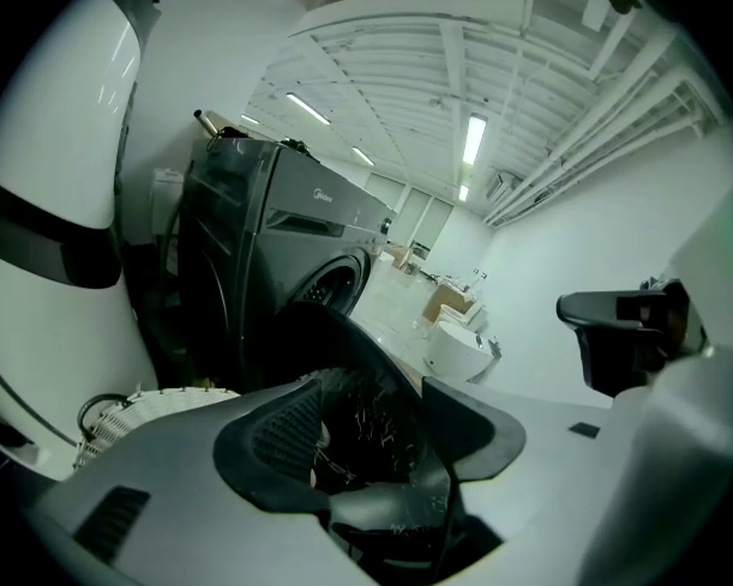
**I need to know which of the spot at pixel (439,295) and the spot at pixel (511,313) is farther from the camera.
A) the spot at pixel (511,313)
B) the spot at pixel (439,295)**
B

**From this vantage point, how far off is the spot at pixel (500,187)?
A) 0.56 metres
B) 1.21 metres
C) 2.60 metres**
C

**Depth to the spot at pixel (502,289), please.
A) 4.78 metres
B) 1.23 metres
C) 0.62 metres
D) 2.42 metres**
D

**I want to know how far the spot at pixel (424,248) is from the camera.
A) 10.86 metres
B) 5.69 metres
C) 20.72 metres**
B

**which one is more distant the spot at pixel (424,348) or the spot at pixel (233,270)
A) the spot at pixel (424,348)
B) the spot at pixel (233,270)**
A

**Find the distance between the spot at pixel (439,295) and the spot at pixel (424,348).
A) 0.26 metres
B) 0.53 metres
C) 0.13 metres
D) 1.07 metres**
D

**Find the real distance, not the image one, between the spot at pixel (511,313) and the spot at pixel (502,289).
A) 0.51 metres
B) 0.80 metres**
B

